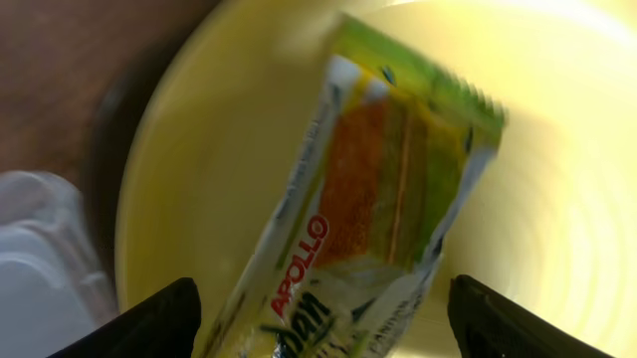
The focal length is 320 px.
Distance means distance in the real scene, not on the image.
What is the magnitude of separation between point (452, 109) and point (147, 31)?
0.350 ft

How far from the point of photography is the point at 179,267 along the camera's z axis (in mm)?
105

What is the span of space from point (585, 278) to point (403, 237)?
56 millimetres

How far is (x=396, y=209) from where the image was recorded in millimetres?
89

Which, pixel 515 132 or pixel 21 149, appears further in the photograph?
pixel 21 149

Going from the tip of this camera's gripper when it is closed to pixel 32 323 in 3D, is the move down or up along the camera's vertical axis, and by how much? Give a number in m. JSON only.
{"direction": "down", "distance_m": 0.023}

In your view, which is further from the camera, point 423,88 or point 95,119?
point 95,119

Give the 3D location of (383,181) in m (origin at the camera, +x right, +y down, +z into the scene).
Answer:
(0.017, 0.000, 0.089)

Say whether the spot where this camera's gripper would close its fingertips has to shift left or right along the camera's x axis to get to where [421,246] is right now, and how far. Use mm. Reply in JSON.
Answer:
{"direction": "right", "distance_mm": 28}

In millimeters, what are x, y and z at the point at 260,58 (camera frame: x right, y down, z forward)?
(-18, -36, 95)

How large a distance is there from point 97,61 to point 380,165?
0.111 metres

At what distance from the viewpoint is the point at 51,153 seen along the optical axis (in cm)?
12.3

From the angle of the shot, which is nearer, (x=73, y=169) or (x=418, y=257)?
(x=418, y=257)

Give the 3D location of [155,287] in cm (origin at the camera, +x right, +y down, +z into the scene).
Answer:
(-5.2, 3.4, 10.2)

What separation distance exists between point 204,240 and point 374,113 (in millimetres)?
68

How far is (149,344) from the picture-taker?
0.242ft

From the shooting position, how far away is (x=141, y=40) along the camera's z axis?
11.5 cm

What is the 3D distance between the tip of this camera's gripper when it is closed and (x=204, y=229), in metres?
0.043

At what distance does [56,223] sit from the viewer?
0.123m

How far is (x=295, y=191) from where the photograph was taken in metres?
0.090

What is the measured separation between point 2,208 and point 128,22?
3.48 inches

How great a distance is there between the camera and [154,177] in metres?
0.099

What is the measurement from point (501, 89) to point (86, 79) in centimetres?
14.2

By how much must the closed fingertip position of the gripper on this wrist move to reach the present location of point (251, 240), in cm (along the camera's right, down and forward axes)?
(-2.3, -1.3, 1.5)

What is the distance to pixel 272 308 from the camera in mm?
93
